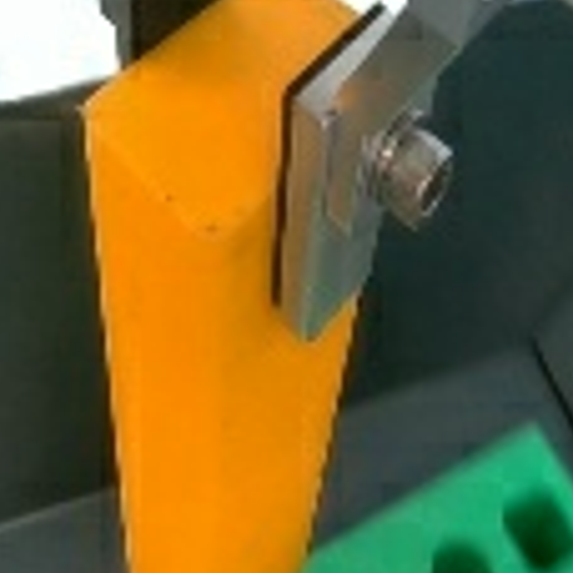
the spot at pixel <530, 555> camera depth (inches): 14.1
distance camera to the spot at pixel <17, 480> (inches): 13.7
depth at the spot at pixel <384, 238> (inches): 14.8
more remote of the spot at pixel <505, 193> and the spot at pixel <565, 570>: spot at pixel <505, 193>
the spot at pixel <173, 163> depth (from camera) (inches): 5.2
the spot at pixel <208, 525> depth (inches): 7.1
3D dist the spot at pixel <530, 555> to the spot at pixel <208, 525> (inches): 8.8
